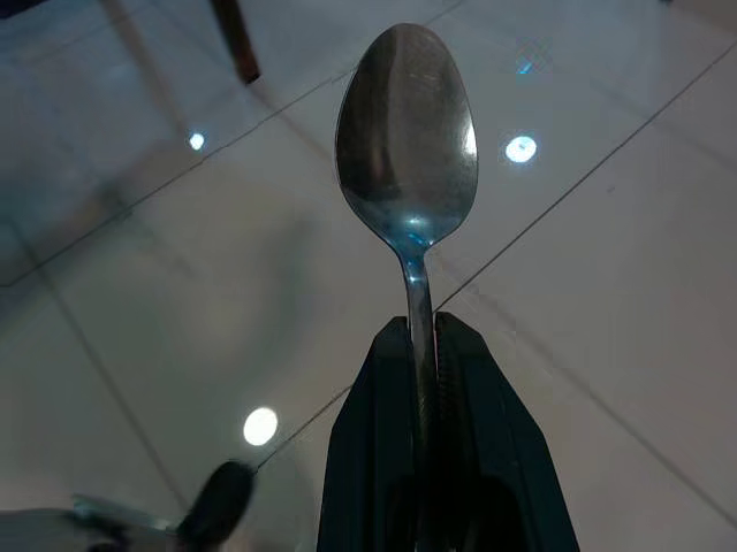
Query: Along the viewing direction, how far away is the metal spoon at (405, 138)? Use a full sentence.
Result: Along the camera's viewing axis, the metal spoon at (405, 138) is 4.7 inches out.
Query: How far from the camera would you say the surface at (666, 179) is? Use a full sentence.
Result: The estimated depth of the surface at (666, 179) from the camera is 34.2 inches.
Query: Are the camera and the surface at (203, 328) separated by more than 19 inches? True or false?
Result: true
